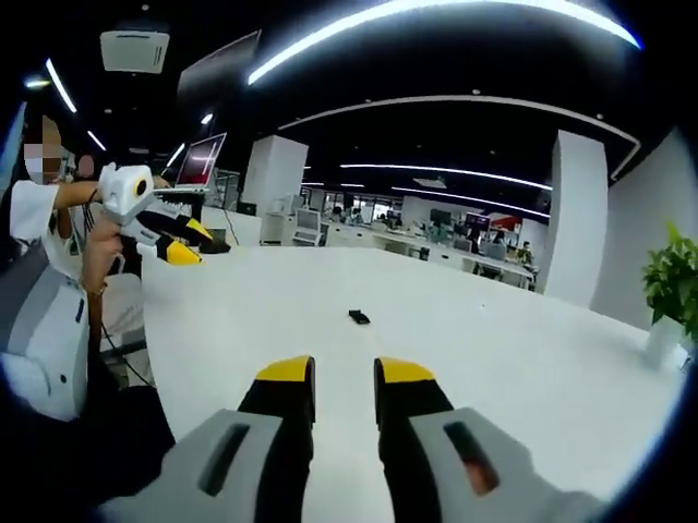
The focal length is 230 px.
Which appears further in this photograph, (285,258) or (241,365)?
(285,258)

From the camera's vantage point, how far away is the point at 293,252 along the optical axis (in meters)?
0.798

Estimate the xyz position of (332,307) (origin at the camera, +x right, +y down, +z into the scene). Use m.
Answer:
(-0.028, 0.081, 0.397)

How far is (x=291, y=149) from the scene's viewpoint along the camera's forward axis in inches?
189.50

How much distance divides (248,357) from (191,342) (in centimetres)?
7.5

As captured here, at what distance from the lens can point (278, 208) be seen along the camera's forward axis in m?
4.615

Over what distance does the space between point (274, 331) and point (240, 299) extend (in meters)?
0.110

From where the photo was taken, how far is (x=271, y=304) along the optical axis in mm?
364

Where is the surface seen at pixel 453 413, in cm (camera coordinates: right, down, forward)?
(4.3, 6.2, 7.2)

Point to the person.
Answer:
(100, 253)

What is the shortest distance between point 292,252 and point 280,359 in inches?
23.22

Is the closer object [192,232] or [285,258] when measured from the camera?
[192,232]

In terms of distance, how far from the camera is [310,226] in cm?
359.4

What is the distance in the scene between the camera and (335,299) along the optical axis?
0.437 meters

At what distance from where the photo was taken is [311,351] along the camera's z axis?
262 mm

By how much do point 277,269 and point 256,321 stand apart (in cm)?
26.5

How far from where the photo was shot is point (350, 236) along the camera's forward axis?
10.726 ft

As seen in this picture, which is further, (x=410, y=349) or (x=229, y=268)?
(x=229, y=268)
